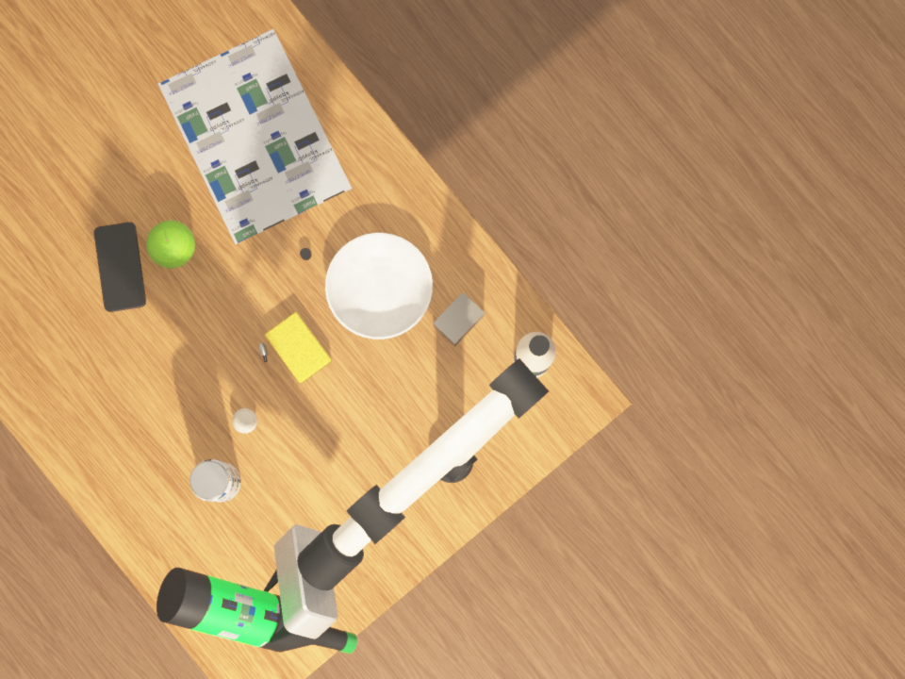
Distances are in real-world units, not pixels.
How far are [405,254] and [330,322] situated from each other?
16.4 cm

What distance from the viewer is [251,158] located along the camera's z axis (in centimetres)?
273.2

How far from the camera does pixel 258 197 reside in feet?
8.940

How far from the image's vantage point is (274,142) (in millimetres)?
2735

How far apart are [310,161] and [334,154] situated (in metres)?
0.040

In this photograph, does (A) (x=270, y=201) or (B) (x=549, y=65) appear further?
(B) (x=549, y=65)

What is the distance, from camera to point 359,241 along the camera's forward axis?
268.8cm

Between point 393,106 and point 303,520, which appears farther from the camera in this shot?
point 393,106

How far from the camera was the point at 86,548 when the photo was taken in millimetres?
3483

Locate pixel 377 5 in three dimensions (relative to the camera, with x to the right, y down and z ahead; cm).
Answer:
(-16.2, -72.1, 360.8)

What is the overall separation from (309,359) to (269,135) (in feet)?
1.242

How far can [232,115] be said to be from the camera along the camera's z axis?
2.739 metres

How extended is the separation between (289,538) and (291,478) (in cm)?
38.8

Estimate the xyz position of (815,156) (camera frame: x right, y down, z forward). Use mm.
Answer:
(777, -392, 3576)

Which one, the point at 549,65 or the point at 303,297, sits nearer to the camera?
the point at 303,297

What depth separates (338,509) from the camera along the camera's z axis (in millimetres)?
2672

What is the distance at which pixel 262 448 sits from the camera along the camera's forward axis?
268.2 cm

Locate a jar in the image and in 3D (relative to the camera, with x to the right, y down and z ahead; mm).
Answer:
(215,481), at (-359, 215, 2532)
